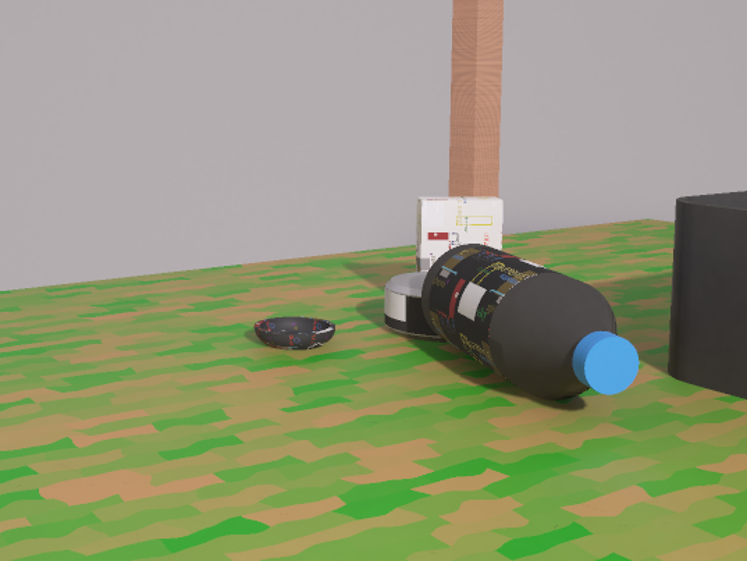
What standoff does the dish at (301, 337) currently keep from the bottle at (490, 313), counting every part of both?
around 6 cm
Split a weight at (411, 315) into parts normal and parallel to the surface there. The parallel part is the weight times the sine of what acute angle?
around 90°
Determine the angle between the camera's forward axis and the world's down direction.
around 79°
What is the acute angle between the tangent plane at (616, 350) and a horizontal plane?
around 90°
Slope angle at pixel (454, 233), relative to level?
around 90°
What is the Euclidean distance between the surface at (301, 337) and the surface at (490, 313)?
around 14 cm
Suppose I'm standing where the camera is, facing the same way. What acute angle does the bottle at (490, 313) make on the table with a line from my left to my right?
around 73°
